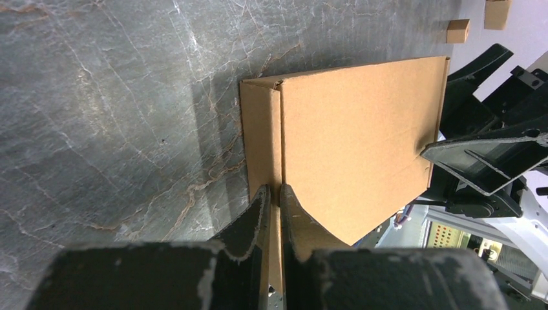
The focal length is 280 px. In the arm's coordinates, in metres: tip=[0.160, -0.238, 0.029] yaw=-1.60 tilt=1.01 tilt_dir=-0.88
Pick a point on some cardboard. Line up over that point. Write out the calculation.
Cardboard: pixel (341, 124)
Where the gripper would land: (241, 179)
Error right in the image ~ 0.046 m
Error up in the image ~ 0.030 m
Image right, in the arm's axes = (cos(yaw), sin(yaw)) = (cos(-1.60), sin(-1.60)) = (-0.029, -1.000)
Image up, in the arm's axes = (-sin(yaw), cos(yaw)) = (1.000, -0.029)
Move = error right * image right + error up * image up = 0.046 * (-0.029, -1.000) + 0.030 * (1.000, -0.029) = (0.029, -0.047) m
New position = tip + move = (0.160, -0.238) + (0.029, -0.047) = (0.189, -0.285) m
Length of the move = sqrt(0.029**2 + (-0.047)**2) = 0.055 m
Lined up to begin with (within 0.02 m)? 0.055 >= 0.02, so no
